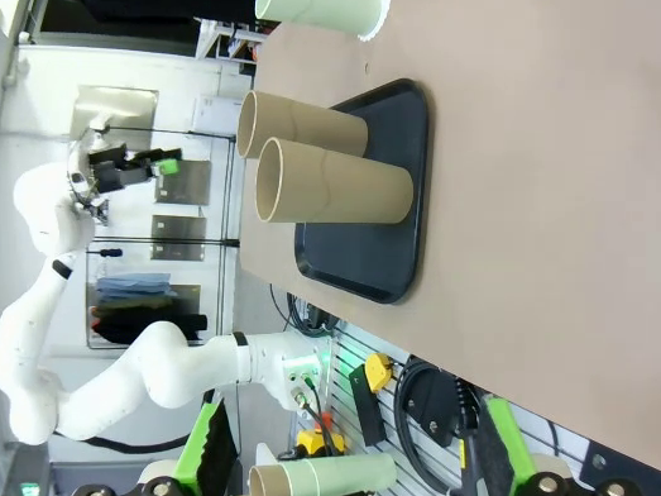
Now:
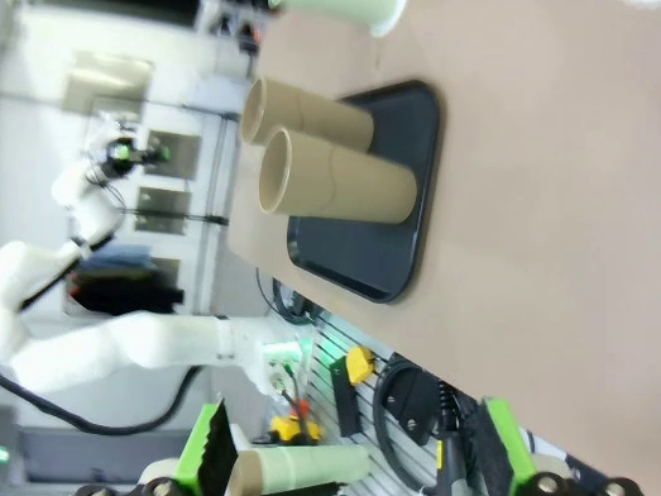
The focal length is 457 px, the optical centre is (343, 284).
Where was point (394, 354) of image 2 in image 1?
[411, 357]
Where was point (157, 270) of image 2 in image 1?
[177, 297]
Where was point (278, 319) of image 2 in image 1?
[295, 333]
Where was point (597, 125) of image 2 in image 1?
[582, 101]
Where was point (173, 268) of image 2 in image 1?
[194, 294]
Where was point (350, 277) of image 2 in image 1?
[358, 282]
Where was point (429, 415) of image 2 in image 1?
[449, 415]
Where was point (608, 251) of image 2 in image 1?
[606, 226]
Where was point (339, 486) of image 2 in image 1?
[367, 495]
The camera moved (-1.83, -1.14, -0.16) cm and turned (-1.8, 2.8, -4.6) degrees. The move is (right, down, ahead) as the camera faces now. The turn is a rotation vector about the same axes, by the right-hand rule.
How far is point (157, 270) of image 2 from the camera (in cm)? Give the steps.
In image 1: (177, 297)
Lens distortion: too large to triangulate
Depth ≈ 398.7 cm
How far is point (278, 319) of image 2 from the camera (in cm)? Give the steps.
In image 1: (295, 333)
Lens distortion: small
Without the rotation = (295, 333) rotated by (1.8, -2.8, 4.6) degrees = (269, 314)
Disparity in x = 269 - 278 = -9 px, too small to triangulate
Depth ≈ 103.6 cm
